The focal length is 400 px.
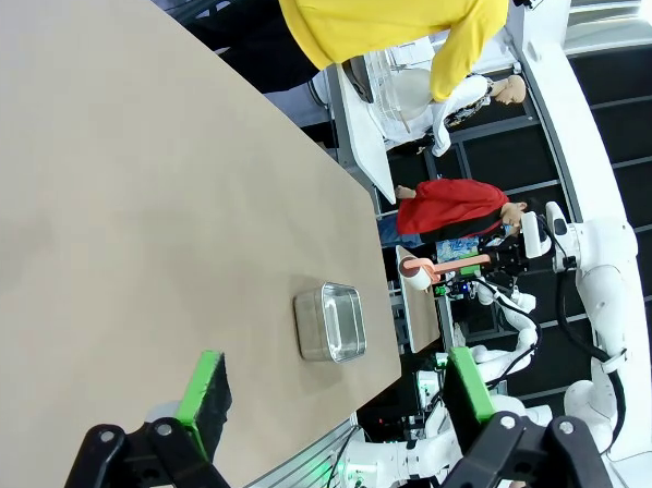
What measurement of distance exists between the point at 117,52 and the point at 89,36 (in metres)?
0.040

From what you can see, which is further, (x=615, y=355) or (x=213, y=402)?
(x=615, y=355)

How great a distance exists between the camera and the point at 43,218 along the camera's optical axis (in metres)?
0.250

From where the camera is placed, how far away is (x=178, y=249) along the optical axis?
15.59 inches

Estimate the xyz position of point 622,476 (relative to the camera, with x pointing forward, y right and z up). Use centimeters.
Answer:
(281.0, 313.7, -246.4)

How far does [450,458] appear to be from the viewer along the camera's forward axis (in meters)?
0.918

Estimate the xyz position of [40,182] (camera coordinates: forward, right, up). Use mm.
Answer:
(252, -224, 49)

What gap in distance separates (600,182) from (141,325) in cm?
482.8

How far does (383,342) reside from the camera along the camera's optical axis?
103.7 cm

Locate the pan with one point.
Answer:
[330, 321]

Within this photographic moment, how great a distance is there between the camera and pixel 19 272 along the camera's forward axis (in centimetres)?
22.2

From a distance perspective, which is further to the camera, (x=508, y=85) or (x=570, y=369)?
(x=570, y=369)

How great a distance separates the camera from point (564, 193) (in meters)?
4.112

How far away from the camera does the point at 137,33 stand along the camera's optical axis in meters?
0.383

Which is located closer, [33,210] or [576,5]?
[33,210]

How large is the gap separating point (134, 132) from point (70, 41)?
0.392 feet

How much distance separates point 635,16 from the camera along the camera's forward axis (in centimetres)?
340.0

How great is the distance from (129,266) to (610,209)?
15.747ft
